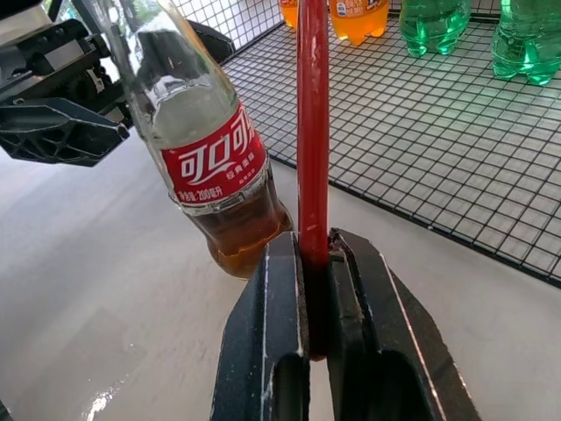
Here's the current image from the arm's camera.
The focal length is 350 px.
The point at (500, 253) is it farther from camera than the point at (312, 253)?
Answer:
Yes
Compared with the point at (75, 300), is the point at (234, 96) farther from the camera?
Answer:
No
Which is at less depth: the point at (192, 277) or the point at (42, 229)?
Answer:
The point at (192, 277) is nearer.
